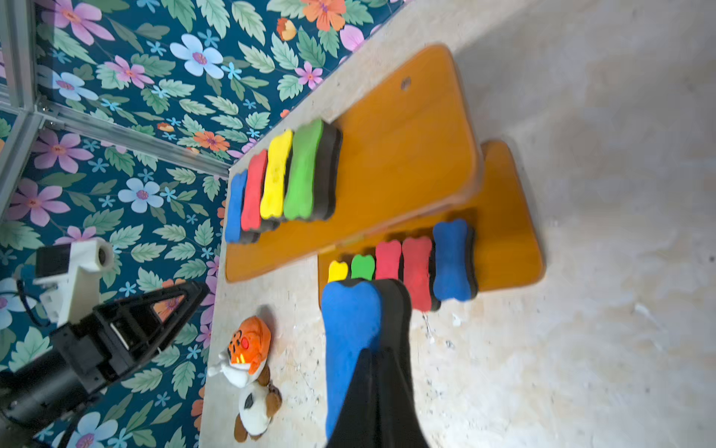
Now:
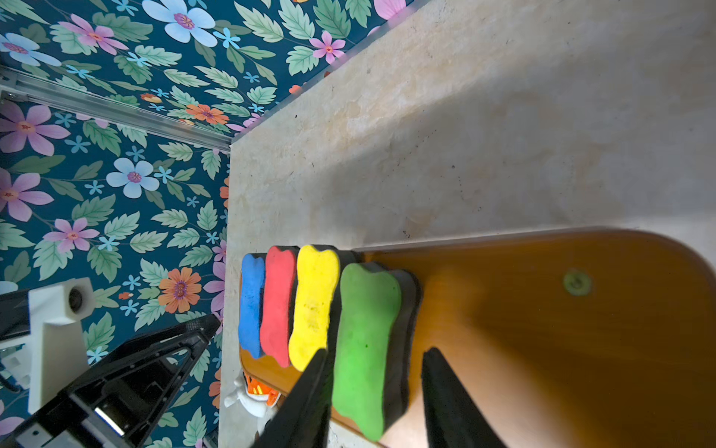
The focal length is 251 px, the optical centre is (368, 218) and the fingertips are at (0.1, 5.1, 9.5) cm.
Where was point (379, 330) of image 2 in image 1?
[311, 147]
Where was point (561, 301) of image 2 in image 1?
[400, 96]
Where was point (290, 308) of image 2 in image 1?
[262, 184]
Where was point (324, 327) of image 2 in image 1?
[282, 175]
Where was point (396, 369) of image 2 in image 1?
[324, 176]
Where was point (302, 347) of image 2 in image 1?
[269, 199]
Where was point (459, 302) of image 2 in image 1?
[357, 128]
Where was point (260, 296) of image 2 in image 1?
[242, 194]
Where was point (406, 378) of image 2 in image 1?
[333, 190]
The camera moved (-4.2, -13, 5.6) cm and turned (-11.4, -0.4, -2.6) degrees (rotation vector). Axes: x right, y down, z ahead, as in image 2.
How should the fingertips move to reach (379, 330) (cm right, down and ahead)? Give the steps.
Same point in image 1: (311, 147)
Lens distortion: small
Corrected for the turn = (311, 147) rotated by (11.4, 0.4, 2.6) degrees = (313, 86)
Disparity in y = 86 - 330 = -244 px
Pixels from centre = 86 - 218 = -132 px
Depth = (focal length · move down - pixels from centre · move ahead) / disparity = (251 · (-13) - (-132) · 5.6) / (-244) = (-3263 - (-739.2)) / (-244) = -2523.8 / (-244) = 10.3 cm
Right of the camera ≈ 0.5 cm
Down from the camera ≈ 4.3 cm
From the fingertips = (right, down, depth) - fingertips = (0.5, 4.3, 10.3) - (0.1, 5.1, 9.5) = (0.4, -0.8, 0.8) cm
Would closing now pinch that exact spot? maybe
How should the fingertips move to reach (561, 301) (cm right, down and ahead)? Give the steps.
Same point in image 1: (400, 96)
Lens distortion: small
Corrected for the turn = (400, 96) rotated by (11.4, 0.4, 2.6) degrees = (414, 28)
Disparity in y = 28 - 301 = -273 px
Pixels from centre = 28 - 218 = -190 px
Depth = (focal length · move down - pixels from centre · move ahead) / disparity = (251 · (-13) - (-190) · 5.6) / (-273) = (-3263 - (-1064)) / (-273) = -2199 / (-273) = 8.1 cm
Right of the camera ≈ 6.2 cm
Down from the camera ≈ 2.5 cm
From the fingertips = (right, down, depth) - fingertips = (6.2, 2.5, 8.1) - (0.1, 5.1, 9.5) = (6.1, -2.6, -1.4) cm
Would closing now pinch that exact spot? no
